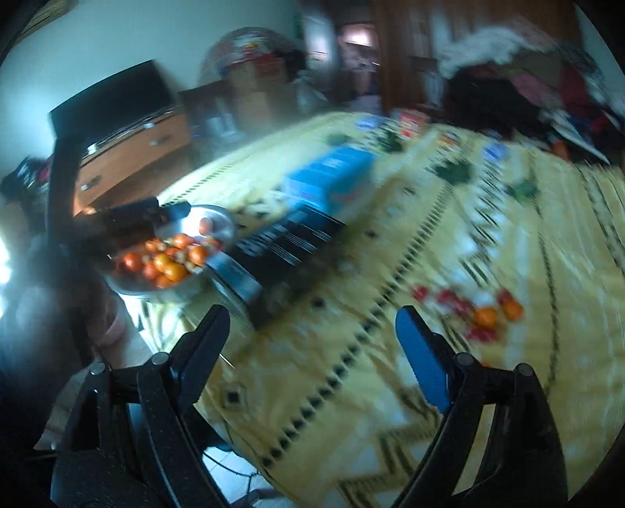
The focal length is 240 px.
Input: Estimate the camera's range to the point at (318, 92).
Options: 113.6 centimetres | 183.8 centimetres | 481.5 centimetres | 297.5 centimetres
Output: 183.8 centimetres
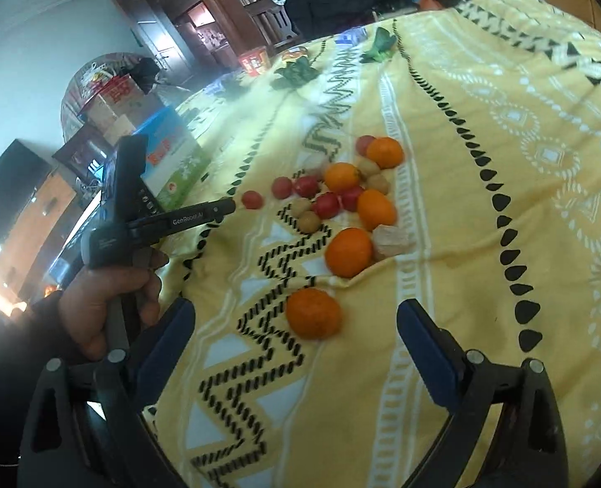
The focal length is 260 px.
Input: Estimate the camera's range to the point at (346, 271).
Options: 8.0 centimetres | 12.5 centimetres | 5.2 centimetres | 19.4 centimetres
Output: 19.4 centimetres
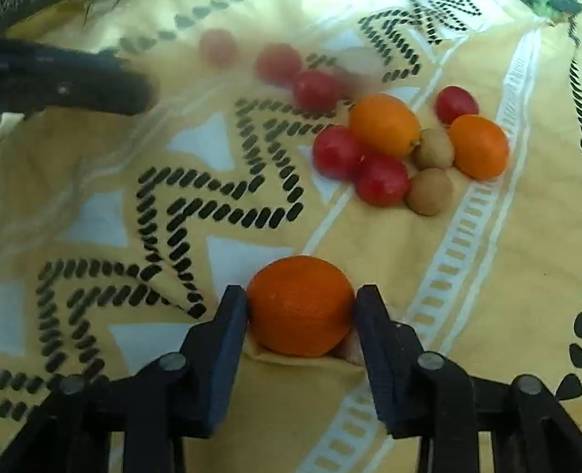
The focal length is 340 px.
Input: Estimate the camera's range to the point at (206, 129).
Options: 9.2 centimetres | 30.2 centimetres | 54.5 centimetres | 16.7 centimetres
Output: 16.7 centimetres
